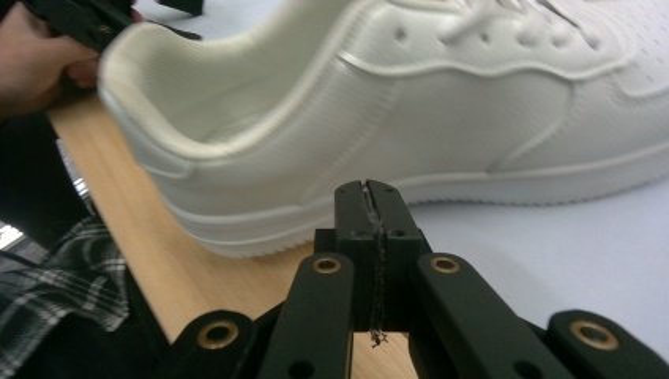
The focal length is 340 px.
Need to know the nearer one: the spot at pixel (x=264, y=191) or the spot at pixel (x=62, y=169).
spot at pixel (x=264, y=191)
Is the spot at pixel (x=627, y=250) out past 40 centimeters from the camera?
Nope.
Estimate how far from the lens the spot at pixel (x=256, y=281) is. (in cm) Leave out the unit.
19
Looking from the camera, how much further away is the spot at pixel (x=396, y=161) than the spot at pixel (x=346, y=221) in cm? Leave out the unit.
5
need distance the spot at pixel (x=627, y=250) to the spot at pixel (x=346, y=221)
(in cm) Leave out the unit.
14
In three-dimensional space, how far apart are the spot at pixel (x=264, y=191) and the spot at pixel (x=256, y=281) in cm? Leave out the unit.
7
